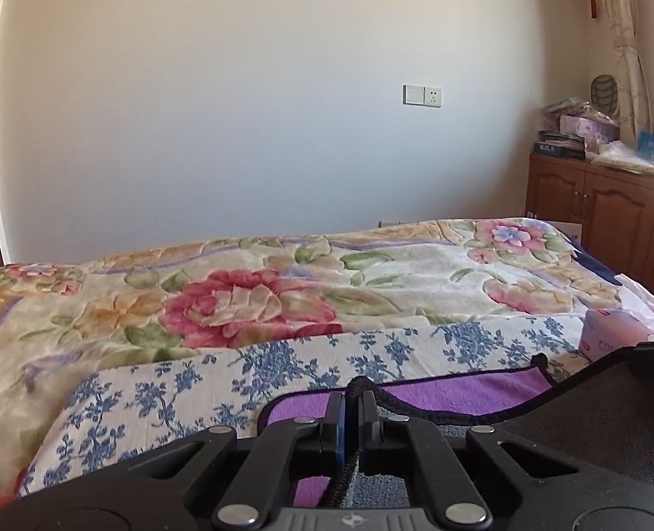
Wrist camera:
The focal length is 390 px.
Would you say the flowered quilt at pixel (258, 295) sits under 3 ft away from the camera?
A: No B: Yes
Answer: B
Would you say the point at (199, 48) sits under 2 ft away from the camera?
A: Yes B: No
Answer: B
Would you say the blue-flowered cloth at pixel (185, 383) sits under 0.5 ft away from the camera?
A: No B: Yes
Answer: A
